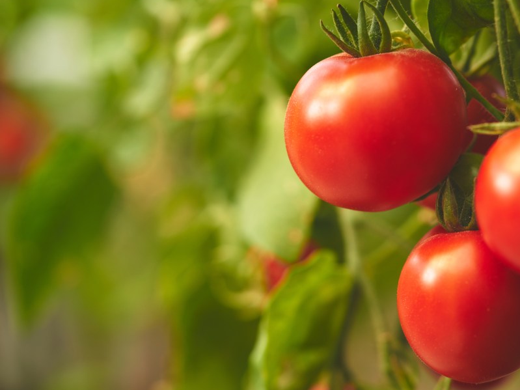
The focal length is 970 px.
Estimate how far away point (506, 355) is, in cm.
32.2
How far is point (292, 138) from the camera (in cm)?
32.8
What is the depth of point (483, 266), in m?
0.32
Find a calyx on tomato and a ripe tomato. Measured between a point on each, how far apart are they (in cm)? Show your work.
Calyx on tomato: at (359, 32), depth ≈ 33.0 cm
Ripe tomato: at (375, 127), depth ≈ 31.7 cm
Gap in the image plane ≈ 3.4 cm
Depth gap = 33.0 − 31.7 = 1.3 cm
Total distance = √(gap in the image plane² + depth gap²) = √(3.4² + 1.3²) = 3.6 cm
